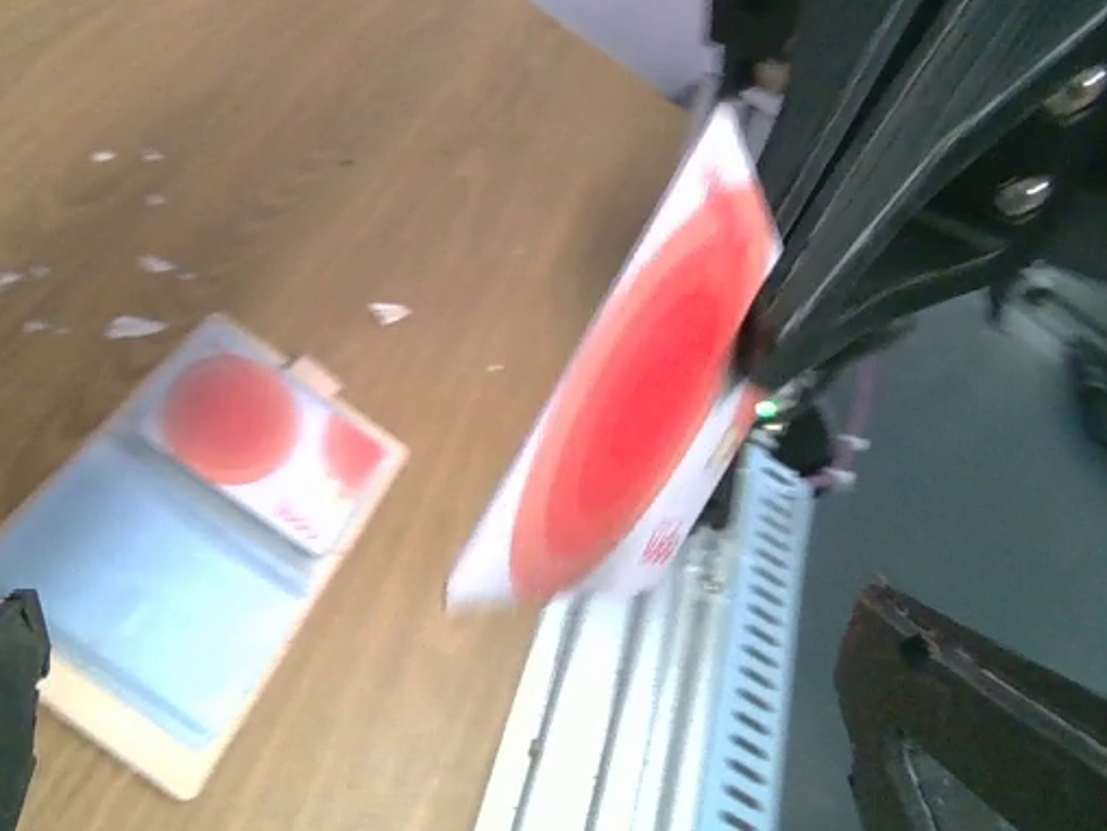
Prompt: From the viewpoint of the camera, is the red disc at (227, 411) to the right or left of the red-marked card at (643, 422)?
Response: left

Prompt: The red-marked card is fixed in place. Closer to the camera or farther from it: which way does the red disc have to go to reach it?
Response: closer

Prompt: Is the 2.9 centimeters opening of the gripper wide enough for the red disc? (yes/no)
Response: no

